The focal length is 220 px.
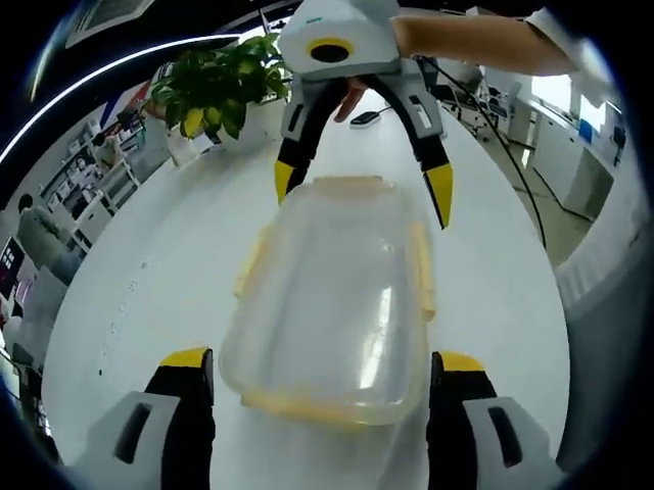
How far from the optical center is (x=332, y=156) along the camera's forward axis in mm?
372

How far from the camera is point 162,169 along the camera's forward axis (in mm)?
674

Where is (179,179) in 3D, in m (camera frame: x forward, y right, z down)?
(0.506, -0.423, -0.219)

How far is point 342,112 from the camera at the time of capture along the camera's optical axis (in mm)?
196

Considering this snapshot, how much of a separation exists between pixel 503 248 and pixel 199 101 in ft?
1.844

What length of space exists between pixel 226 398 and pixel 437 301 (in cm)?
20.8

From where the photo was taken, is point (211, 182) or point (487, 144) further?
point (487, 144)

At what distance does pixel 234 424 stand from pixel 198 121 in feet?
1.546

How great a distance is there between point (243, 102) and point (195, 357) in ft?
1.594

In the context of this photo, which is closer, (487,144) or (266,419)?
(266,419)

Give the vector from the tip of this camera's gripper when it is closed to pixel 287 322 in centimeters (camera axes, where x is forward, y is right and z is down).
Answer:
(5.1, -2.7, 0.8)

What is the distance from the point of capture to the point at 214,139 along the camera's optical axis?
0.573 metres

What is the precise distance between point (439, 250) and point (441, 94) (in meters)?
2.833

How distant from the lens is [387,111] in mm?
532

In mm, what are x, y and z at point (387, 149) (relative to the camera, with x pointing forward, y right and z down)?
(361, 122, -196)

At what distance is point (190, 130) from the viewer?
313mm

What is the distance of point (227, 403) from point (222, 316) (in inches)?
3.55

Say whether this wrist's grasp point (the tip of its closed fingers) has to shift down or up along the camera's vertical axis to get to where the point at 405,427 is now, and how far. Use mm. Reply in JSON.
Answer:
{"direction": "down", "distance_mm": 77}

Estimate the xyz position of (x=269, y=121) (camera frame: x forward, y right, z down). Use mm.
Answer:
(417, -123, -300)

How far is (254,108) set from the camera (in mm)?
382

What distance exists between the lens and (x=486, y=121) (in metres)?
1.928

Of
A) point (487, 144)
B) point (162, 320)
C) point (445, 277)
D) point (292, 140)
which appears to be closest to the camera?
point (292, 140)

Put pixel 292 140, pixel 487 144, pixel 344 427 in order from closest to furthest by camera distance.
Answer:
pixel 344 427 < pixel 292 140 < pixel 487 144

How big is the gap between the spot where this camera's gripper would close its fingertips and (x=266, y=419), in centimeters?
9.4

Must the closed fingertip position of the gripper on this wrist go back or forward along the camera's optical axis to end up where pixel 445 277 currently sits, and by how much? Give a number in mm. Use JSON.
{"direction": "forward", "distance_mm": 60}

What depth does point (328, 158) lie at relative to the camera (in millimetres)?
368
